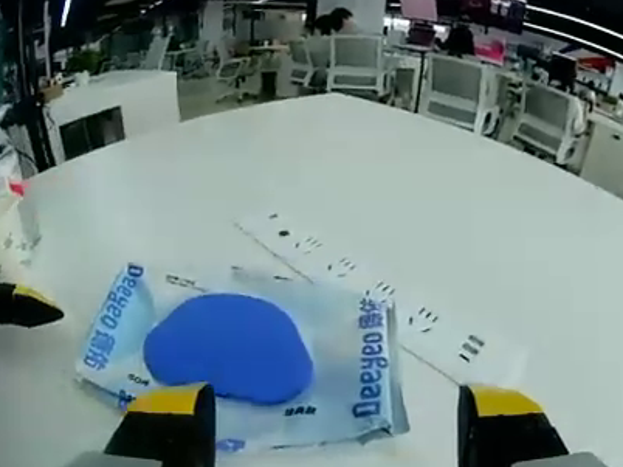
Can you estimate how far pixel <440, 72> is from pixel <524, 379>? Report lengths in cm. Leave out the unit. 249.0
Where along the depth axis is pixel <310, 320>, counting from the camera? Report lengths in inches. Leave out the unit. 8.3
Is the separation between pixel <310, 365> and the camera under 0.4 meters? yes
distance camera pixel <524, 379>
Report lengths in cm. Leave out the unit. 18.0
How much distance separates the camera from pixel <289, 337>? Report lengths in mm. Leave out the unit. 197
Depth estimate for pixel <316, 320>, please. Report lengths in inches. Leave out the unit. 8.3
